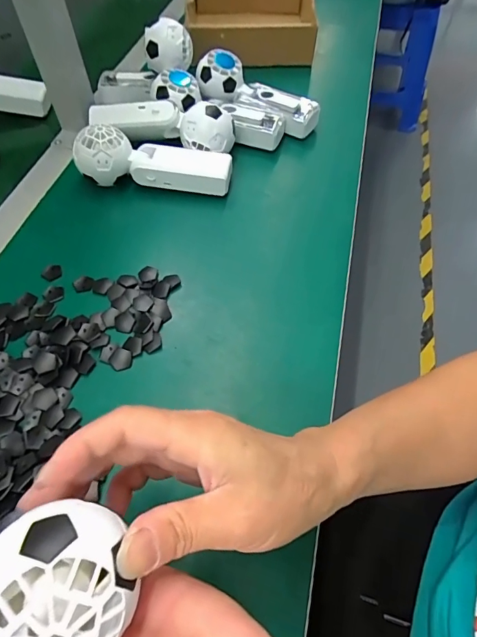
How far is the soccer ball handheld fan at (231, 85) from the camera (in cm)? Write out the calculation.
Endpoints: (198, 64), (317, 124)
Real span: about 17.2 cm
Span in the image = sqrt((317 - 198)^2 + (124 - 64)^2) = 133 px
Focal length: about 400 px
Depth = focal length * real span / span in the image = 400 * 17.2 / 133 = 51.7 cm
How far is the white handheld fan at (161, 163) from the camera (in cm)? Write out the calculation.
Endpoints: (73, 152), (232, 167)
Real span: about 17.5 cm
Span in the image = sqrt((232 - 73)^2 + (167 - 152)^2) = 160 px
Depth = focal length * real span / span in the image = 400 * 17.5 / 160 = 43.8 cm
